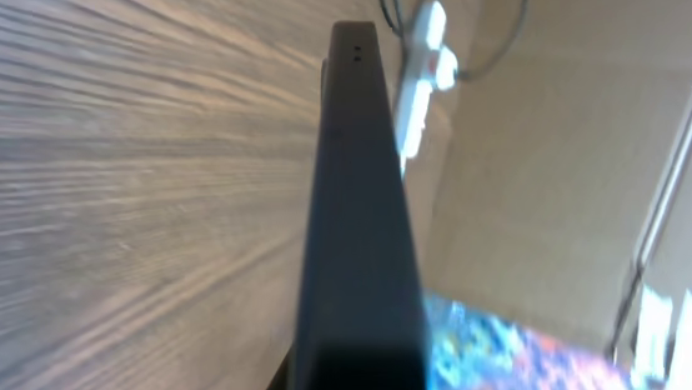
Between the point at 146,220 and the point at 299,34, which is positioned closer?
the point at 146,220

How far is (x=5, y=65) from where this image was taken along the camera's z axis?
6.22 inches

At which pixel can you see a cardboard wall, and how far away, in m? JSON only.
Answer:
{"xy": [577, 155], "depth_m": 0.830}

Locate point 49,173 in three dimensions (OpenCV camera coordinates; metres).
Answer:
(-0.133, -0.010, 0.182)

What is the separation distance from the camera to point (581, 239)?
845 mm

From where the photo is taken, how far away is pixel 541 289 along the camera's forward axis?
891 millimetres

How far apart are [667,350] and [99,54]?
41.42 inches

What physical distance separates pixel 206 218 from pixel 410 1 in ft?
1.261

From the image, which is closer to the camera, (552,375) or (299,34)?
(299,34)

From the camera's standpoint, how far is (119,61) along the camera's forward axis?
19.7 centimetres

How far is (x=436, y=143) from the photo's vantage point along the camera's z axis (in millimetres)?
837

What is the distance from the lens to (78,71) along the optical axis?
0.182 meters

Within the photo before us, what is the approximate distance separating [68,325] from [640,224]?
0.941m

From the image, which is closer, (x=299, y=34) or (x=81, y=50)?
(x=81, y=50)

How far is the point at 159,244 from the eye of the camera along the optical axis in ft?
0.819

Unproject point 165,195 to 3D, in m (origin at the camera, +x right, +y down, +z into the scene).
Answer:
(-0.107, 0.000, 0.244)

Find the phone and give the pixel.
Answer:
(359,218)

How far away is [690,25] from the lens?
72.4 cm

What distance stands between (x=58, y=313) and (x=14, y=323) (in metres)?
0.019
